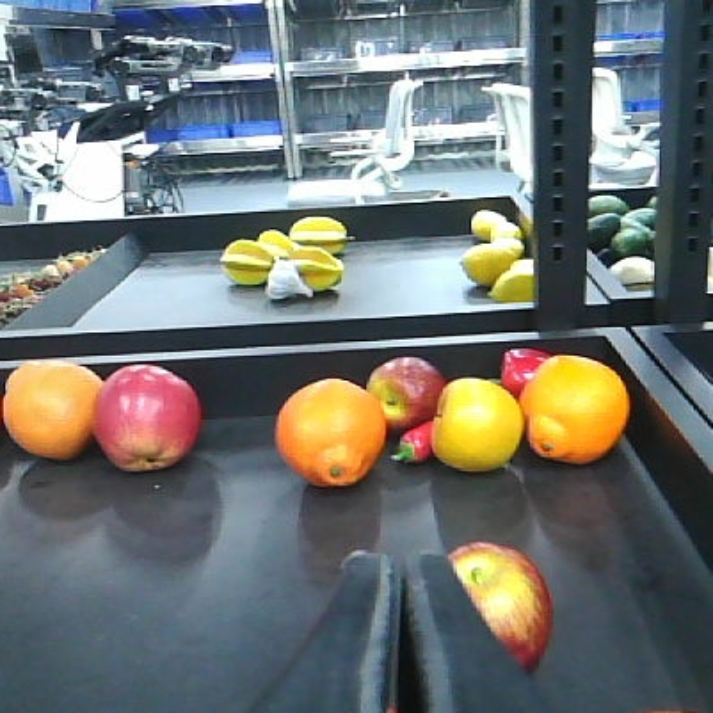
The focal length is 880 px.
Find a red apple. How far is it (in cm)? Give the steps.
Position in the image: (148, 409)
Edges: (95, 417), (201, 417)
Size in the image = 201 − 95 = 106 px
Physical size ≈ 9.3 cm
Depth = focal length × physical size ÷ size in the image = 880 × 9.3 ÷ 106 = 77.2 cm
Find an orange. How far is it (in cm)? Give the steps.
Position in the image: (50, 392)
Edges: (39, 455), (58, 361)
Size in the image = √((58 − 39)² + (455 − 361)²) = 96 px
Physical size ≈ 9.1 cm
Depth = focal length × physical size ÷ size in the image = 880 × 9.1 ÷ 96 = 83.4 cm
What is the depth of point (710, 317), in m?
0.99
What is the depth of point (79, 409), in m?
0.82
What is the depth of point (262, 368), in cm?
90.2
